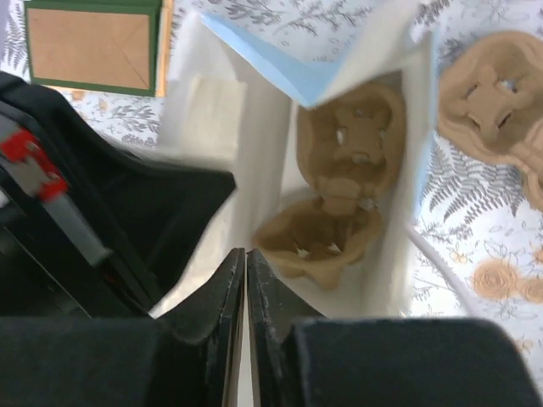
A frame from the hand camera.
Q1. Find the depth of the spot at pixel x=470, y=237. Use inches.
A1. I'd say 16.4 in.

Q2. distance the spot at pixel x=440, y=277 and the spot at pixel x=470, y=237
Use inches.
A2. 2.2 in

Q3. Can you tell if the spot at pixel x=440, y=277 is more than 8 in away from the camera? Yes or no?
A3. yes

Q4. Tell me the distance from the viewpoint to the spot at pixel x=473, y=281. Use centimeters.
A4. Close to 42.0 cm.

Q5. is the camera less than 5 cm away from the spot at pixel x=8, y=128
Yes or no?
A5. no

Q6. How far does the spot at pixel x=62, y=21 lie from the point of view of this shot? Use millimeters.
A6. Somewhere near 477 mm.

